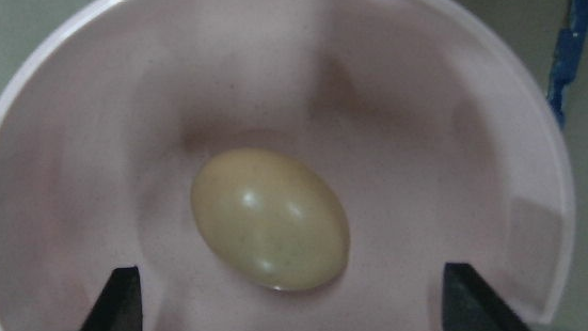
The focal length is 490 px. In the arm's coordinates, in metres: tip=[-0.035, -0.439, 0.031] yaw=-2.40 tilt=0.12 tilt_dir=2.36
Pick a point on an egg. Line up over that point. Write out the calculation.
Egg: pixel (269, 216)
Where the gripper would land: (287, 278)
Offset right in the picture ~ -0.005 m
Offset up in the picture ~ 0.021 m
Picture right, in the arm's axes = (cos(yaw), sin(yaw)) = (cos(-2.40), sin(-2.40)) = (-0.737, -0.675)
Picture up, in the arm's axes = (-sin(yaw), cos(yaw)) = (0.675, -0.737)
Move = offset right * picture right + offset up * picture up = -0.005 * (-0.737, -0.675) + 0.021 * (0.675, -0.737) = (0.018, -0.012) m
New position = tip + move = (-0.035, -0.439) + (0.018, -0.012) = (-0.017, -0.451) m
Distance to move = sqrt(0.018**2 + (-0.012)**2) = 0.022 m
Lined up before the move (within 0.02 m)? 0.022 >= 0.02, so no
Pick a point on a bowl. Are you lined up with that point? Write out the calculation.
Bowl: pixel (328, 61)
Where the gripper would land: (287, 278)
Offset right in the picture ~ 0.016 m
Offset up in the picture ~ 0.067 m
Picture right, in the arm's axes = (cos(yaw), sin(yaw)) = (cos(-2.40), sin(-2.40)) = (-0.737, -0.675)
Picture up, in the arm's axes = (-sin(yaw), cos(yaw)) = (0.675, -0.737)
Move = offset right * picture right + offset up * picture up = 0.016 * (-0.737, -0.675) + 0.067 * (0.675, -0.737) = (0.033, -0.060) m
New position = tip + move = (-0.035, -0.439) + (0.033, -0.060) = (-0.002, -0.499) m
Distance to move = sqrt(0.033**2 + (-0.060)**2) = 0.068 m
Lined up (within 0.02 m)? 0.068 >= 0.02, so no
